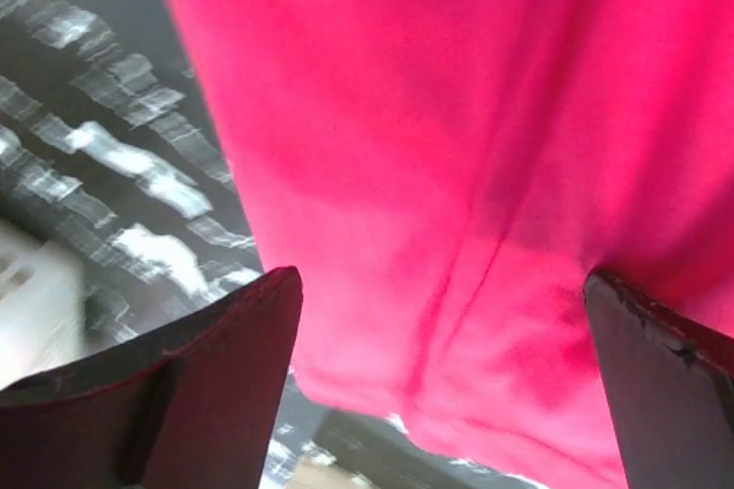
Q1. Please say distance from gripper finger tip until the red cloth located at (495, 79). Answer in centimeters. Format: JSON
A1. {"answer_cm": 5.6}

